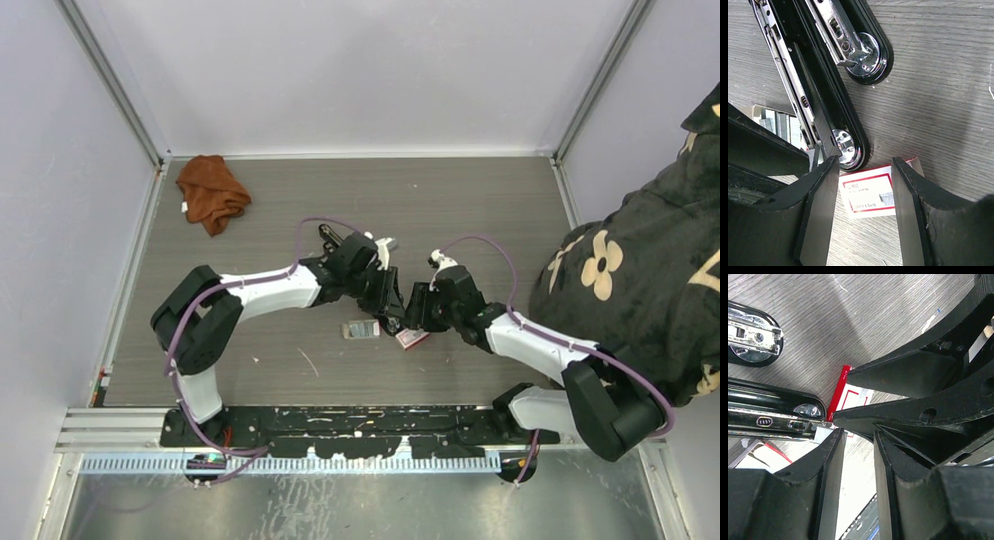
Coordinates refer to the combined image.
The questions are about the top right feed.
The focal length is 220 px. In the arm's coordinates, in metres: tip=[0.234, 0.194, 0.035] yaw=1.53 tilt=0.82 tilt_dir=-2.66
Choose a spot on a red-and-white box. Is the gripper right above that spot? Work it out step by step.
Red-and-white box: at (868, 194)
Going straight down, the gripper lands at: (880, 152)
Error right in the image ~ -0.001 m
Error up in the image ~ -0.028 m
Image right, in the arm's axes = (cos(yaw), sin(yaw)) = (cos(1.53), sin(1.53)) = (0.041, 0.999)
Image up, in the arm's axes = (-sin(yaw), cos(yaw)) = (-0.999, 0.041)
Move = error right * image right + error up * image up = -0.001 * (0.041, 0.999) + (-0.028) * (-0.999, 0.041) = (0.028, -0.002) m
Goal = tip + move = (0.234, 0.194) + (0.028, -0.002) = (0.262, 0.192) m
Distance to move = sqrt(0.028**2 + (-0.002)**2) = 0.028 m
Lined up (within 0.02 m)? 0.028 >= 0.02, so no
